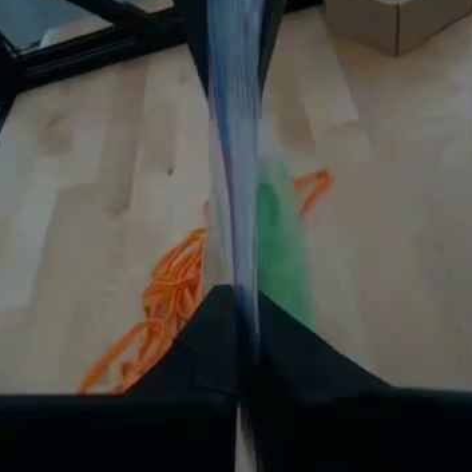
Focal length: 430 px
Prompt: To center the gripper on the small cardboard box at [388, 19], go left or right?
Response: Easy: right.

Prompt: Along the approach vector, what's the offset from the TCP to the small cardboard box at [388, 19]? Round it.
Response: 35 cm forward.

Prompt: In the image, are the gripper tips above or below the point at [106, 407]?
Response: The gripper tips appear above the point at [106, 407] in the image.

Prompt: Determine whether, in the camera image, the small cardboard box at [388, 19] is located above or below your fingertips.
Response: The small cardboard box at [388, 19] appears above the fingertips in the camera image.

